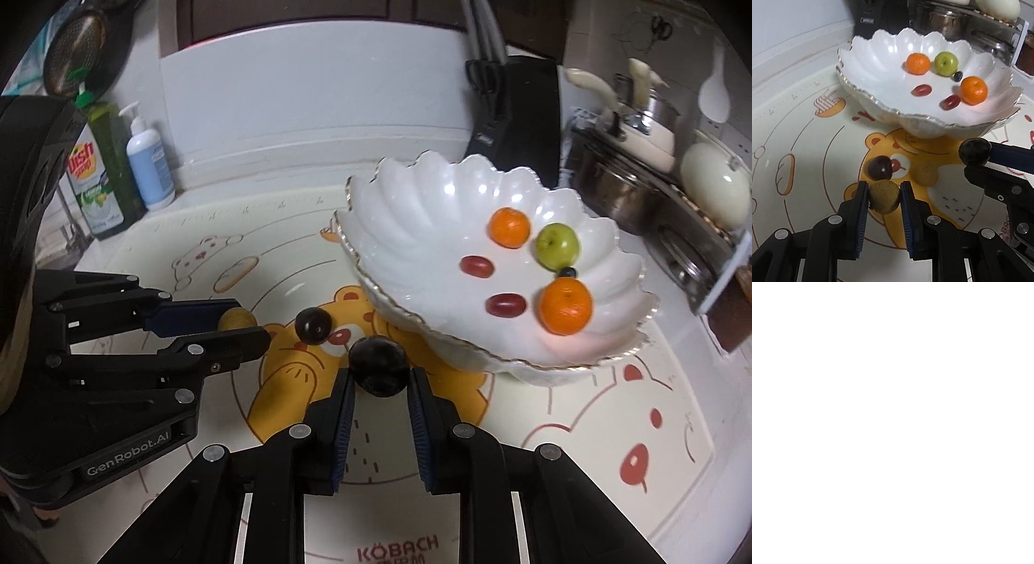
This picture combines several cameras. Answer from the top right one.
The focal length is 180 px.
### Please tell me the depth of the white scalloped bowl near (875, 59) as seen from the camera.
305 mm or so.

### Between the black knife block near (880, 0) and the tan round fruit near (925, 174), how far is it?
Around 393 mm.

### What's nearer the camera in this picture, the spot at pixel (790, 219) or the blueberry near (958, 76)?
The spot at pixel (790, 219) is closer to the camera.

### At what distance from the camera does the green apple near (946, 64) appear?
It's roughly 297 mm from the lens.

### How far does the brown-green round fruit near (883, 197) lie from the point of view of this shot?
Looks like 108 mm.

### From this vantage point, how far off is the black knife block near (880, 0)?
325 mm, roughly.

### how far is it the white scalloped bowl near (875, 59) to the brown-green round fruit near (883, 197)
My estimate is 272 mm.

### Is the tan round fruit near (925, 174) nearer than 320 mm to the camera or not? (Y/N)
Y

